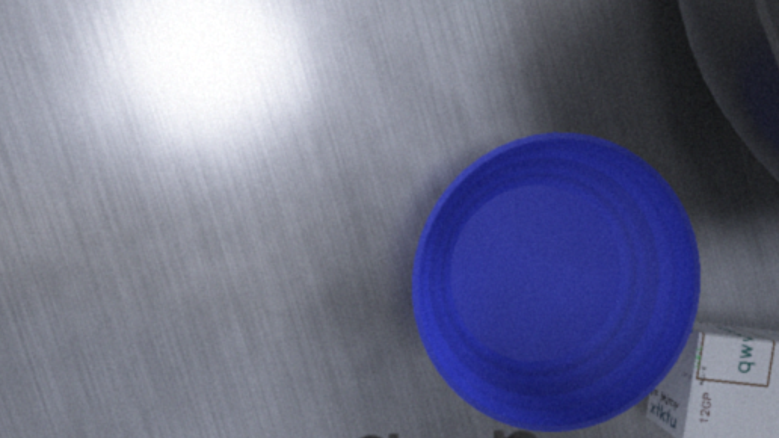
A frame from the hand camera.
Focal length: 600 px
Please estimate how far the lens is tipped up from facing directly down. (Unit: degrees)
6 degrees
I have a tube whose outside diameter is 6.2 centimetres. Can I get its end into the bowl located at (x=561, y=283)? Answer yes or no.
Yes
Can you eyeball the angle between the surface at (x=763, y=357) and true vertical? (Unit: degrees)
90 degrees
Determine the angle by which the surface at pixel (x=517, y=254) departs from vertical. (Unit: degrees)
90 degrees
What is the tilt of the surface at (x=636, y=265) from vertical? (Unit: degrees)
45 degrees
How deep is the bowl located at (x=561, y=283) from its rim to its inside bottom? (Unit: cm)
2.6 centimetres
